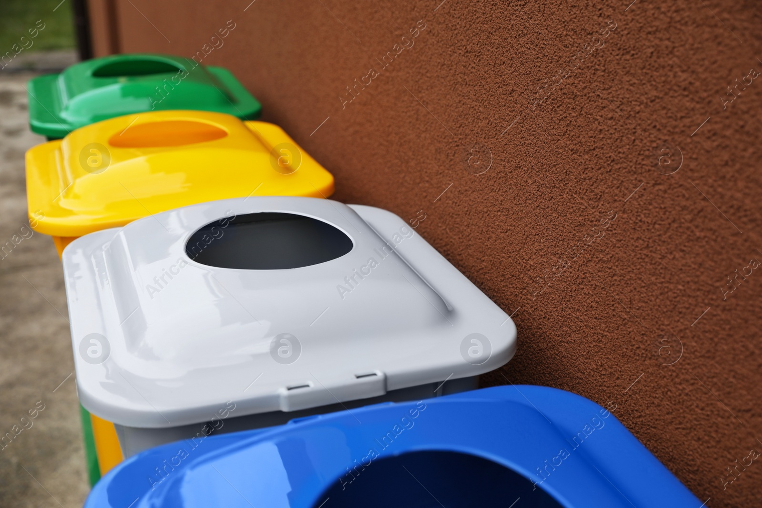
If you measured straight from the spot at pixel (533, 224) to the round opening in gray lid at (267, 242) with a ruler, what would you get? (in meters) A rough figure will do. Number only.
0.31
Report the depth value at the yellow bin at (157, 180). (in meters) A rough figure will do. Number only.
1.06
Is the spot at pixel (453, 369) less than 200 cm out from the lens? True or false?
true
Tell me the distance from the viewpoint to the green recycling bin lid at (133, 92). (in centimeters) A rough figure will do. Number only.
135
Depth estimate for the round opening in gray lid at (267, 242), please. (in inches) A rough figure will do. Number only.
39
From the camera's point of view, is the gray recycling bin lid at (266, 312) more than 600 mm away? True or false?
true
